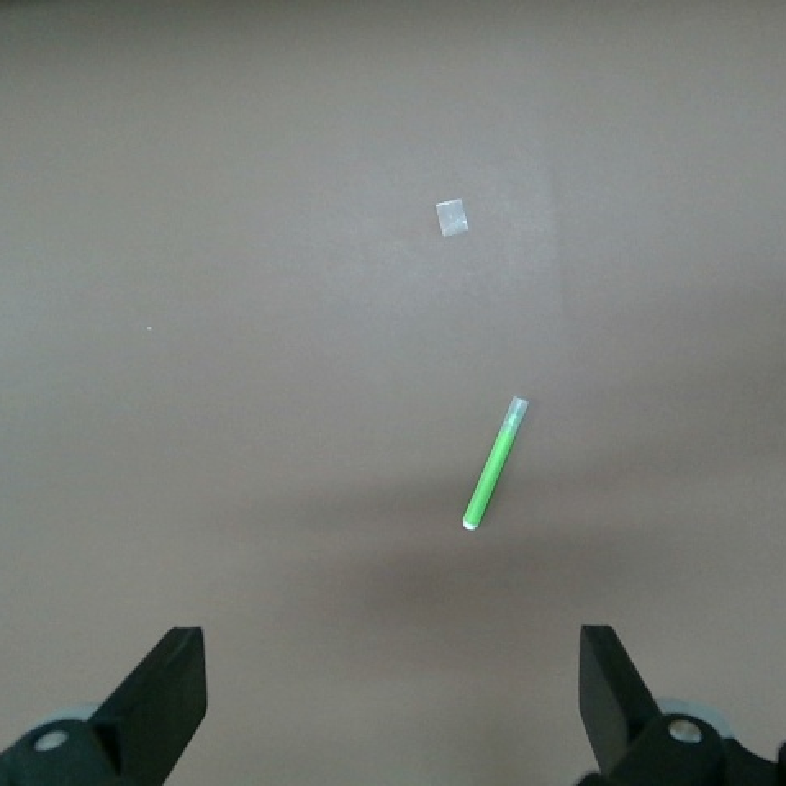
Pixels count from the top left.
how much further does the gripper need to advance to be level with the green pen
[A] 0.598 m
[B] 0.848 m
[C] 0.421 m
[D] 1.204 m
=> C
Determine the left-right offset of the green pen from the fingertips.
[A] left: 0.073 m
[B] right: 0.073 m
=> B
